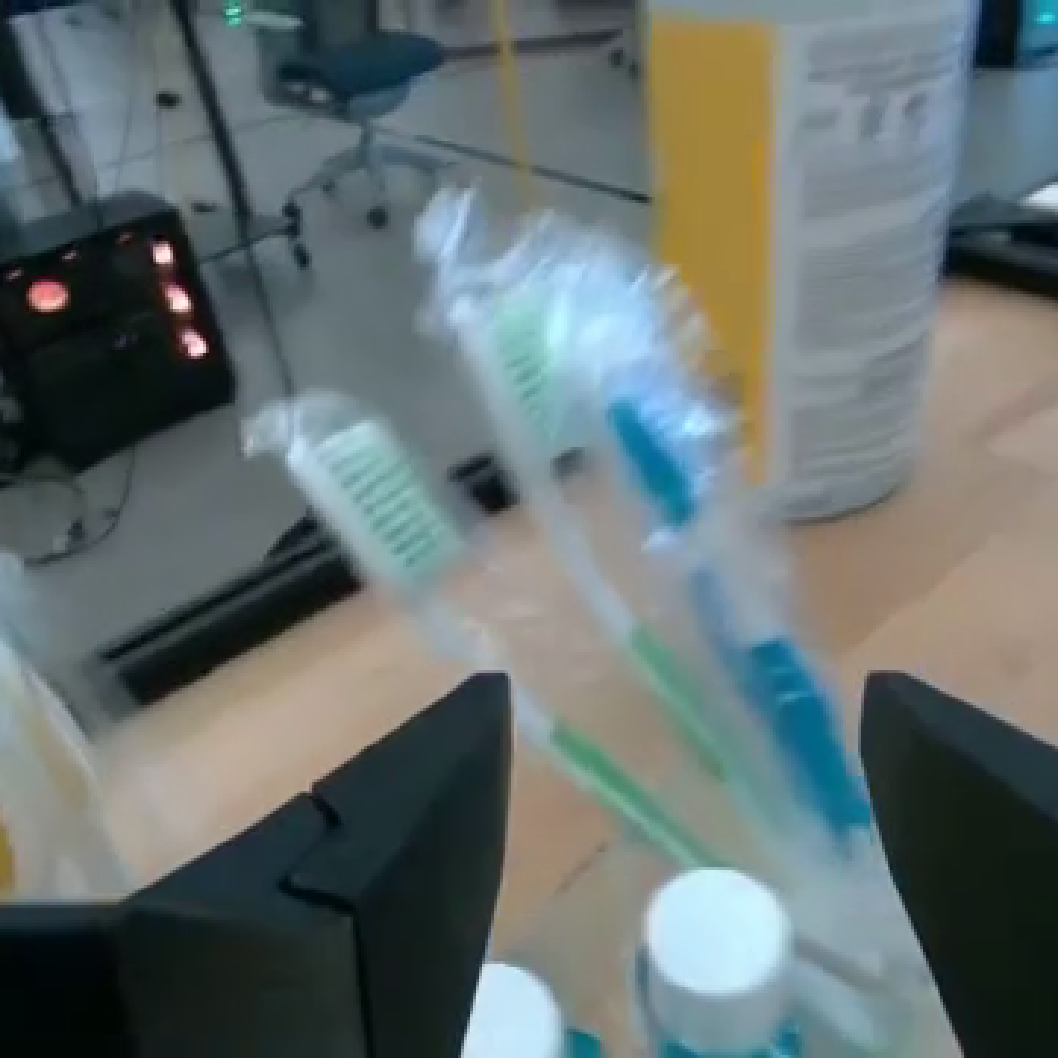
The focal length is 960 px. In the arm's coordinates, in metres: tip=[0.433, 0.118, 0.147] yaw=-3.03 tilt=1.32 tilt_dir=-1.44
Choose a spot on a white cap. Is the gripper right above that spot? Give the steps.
White cap: at (721, 941)
Where the gripper would land: (684, 981)
Error right in the picture ≈ 0.007 m
Error up in the picture ≈ 0.005 m
Picture right, in the arm's axes = (cos(yaw), sin(yaw)) = (cos(-3.03), sin(-3.03)) = (-0.994, -0.111)
Picture up, in the arm's axes = (-sin(yaw), cos(yaw)) = (0.111, -0.994)
Move = error right × picture right + error up × picture up = 0.007 × (-0.994, -0.111) + 0.005 × (0.111, -0.994) = (-0.006, -0.006) m
New position = tip + move = (0.433, 0.118) + (-0.006, -0.006) = (0.427, 0.112) m
Length of the move = √((-0.006)² + (-0.006)²) = 0.008 m
Lined up (within 0.02 m)? 0.008 < 0.02, so yes
